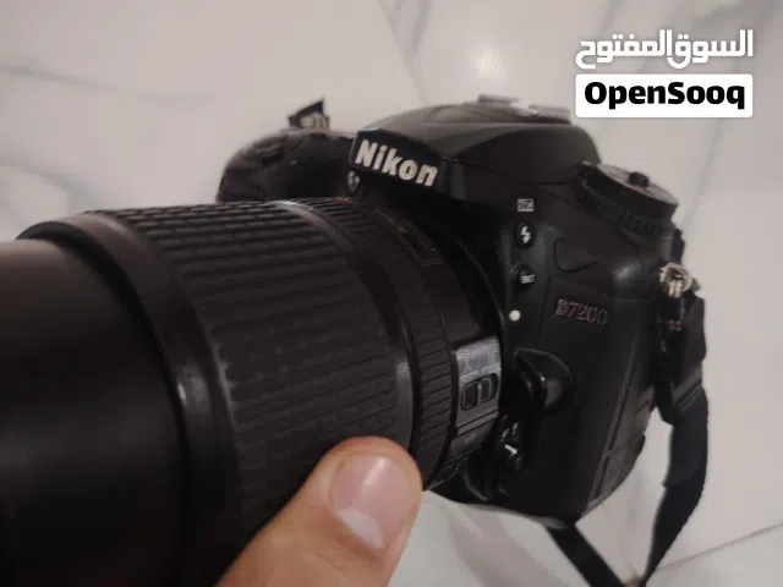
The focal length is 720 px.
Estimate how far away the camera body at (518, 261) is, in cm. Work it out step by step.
Opposite edges: (218, 198), (673, 198)
Real size ≈ 13.7 cm
Apparent size = 673 - 218 = 455 px
Distance = focal length * real size / apparent size = 720 * 13.7 / 455 = 21.7 cm
